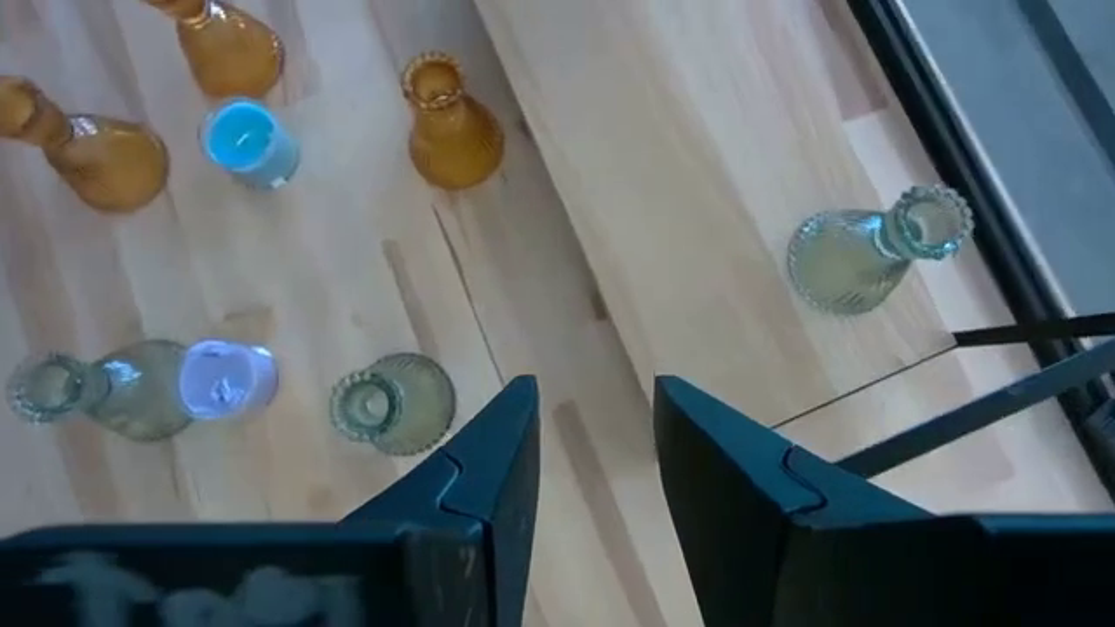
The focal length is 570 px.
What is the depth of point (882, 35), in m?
0.437
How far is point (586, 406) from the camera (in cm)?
40.1
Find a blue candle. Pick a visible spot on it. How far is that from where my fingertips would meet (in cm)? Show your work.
Where the fingertips would meet: at (608, 408), depth ≈ 10.9 cm
Blue candle: at (250, 147), depth ≈ 38.8 cm
Forward = object depth − fingertip depth = 38.8 − 10.9 = 27.9 cm
Right of the fingertips ≈ -22.0 cm
Down from the fingertips ≈ -13.2 cm
Straight-line distance = √(forward² + right² + down²) = √(27.9² + (-22.0)² + (-13.2)²) = 37.9 cm
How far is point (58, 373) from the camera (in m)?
0.305
